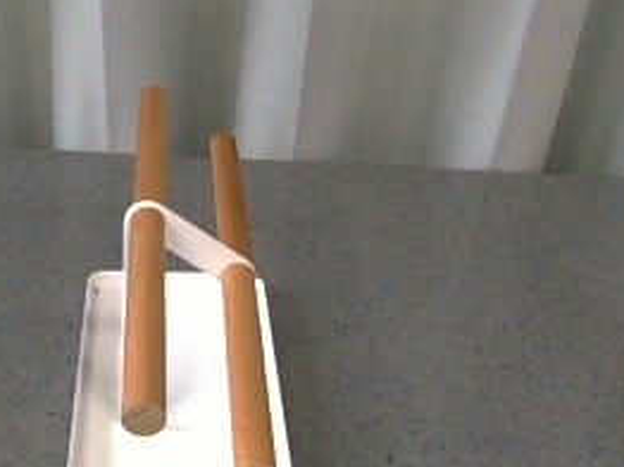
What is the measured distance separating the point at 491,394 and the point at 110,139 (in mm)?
344

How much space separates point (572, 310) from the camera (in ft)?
2.027

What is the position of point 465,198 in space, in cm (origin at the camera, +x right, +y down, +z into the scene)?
(11.2, -2.6, 73.0)

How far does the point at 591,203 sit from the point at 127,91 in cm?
35.6

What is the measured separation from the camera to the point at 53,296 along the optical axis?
563 millimetres

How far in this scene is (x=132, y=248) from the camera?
1.213ft

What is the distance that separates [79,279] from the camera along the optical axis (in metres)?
0.581

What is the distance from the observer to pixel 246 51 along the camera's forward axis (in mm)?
702

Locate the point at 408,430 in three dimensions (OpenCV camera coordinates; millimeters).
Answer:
(48, 101, 505)

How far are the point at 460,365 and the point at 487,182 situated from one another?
236 mm

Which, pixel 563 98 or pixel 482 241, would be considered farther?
pixel 563 98

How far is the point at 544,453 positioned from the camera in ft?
1.654

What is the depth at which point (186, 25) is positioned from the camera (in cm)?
68.7

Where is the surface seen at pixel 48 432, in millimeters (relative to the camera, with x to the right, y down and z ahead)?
(-132, 100, 466)

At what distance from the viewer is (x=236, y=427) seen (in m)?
0.332

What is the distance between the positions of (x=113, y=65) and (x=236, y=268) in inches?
12.46

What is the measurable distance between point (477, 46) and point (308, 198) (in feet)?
0.545

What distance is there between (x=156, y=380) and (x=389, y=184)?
449mm

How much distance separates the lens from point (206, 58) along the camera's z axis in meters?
0.712
